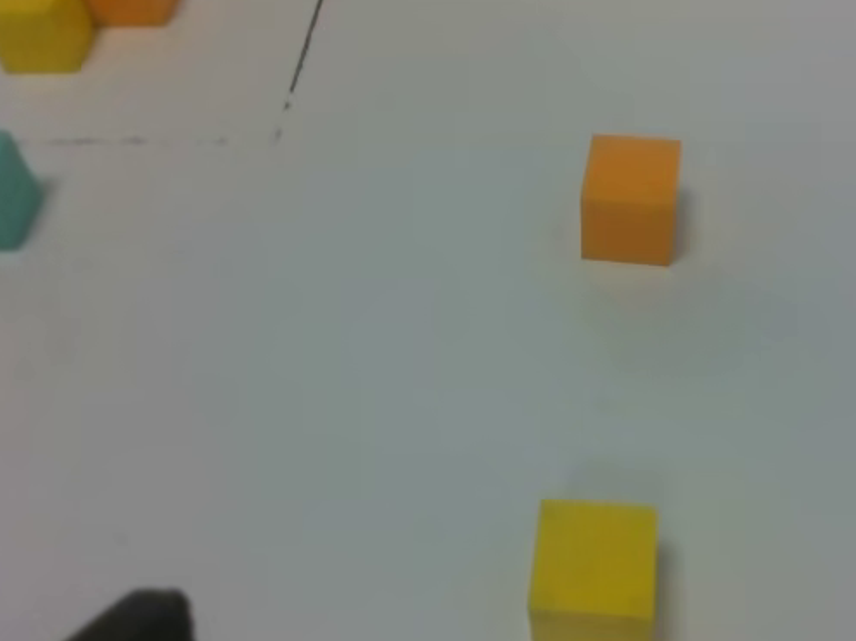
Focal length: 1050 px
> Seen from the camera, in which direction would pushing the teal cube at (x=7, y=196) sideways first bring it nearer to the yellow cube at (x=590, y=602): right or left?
Right
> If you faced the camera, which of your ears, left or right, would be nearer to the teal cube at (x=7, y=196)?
Right
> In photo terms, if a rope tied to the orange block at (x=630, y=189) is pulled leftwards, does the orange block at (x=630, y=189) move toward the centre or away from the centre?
Toward the centre
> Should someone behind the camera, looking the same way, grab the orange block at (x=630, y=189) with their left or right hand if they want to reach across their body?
Left
